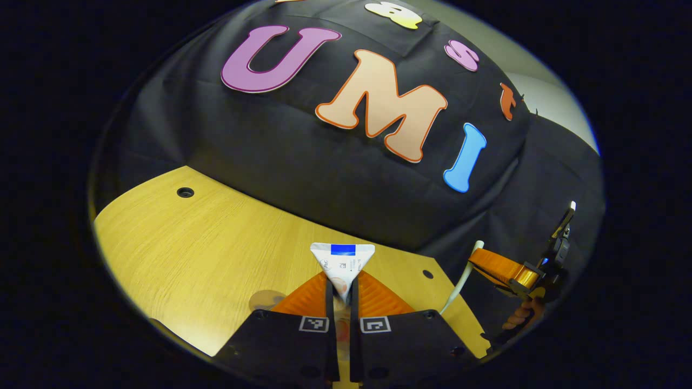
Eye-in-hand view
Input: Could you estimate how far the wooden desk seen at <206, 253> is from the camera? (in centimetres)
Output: 23.4 cm.
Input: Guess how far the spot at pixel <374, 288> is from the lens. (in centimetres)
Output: 10.4 cm.
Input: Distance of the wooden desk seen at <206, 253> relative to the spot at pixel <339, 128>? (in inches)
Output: 17.9 in.
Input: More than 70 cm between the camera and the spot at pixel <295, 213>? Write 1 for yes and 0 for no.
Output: 0
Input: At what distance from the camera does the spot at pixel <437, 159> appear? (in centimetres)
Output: 50.0 cm.
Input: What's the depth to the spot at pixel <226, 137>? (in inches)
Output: 15.1 in.
